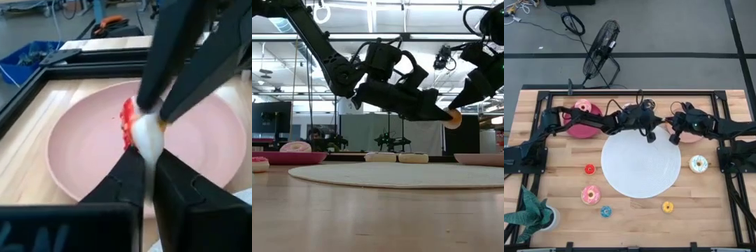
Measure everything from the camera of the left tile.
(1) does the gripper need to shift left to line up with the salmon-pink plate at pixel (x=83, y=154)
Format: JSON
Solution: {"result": true}
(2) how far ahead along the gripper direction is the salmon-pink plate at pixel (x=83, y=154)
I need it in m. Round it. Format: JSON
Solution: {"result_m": 0.14}
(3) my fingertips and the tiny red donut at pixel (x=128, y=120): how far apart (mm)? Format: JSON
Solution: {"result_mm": 20}
